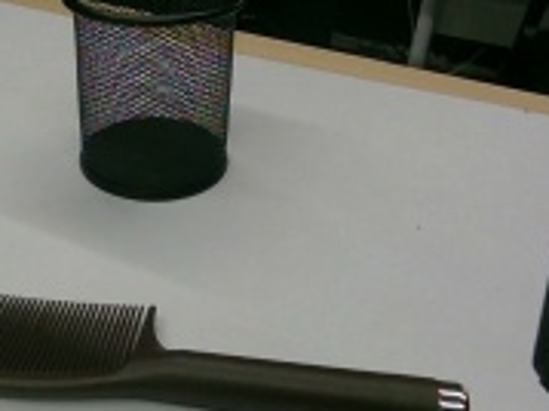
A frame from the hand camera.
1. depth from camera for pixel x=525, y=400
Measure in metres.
About 0.263 m from the camera.
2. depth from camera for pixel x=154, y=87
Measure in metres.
About 0.309 m from the camera.
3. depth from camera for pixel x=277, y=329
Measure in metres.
About 0.276 m from the camera.
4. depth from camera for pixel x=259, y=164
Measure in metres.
About 0.384 m from the camera.
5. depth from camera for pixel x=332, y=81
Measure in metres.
About 0.488 m from the camera.
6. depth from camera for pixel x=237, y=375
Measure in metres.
About 0.233 m from the camera.
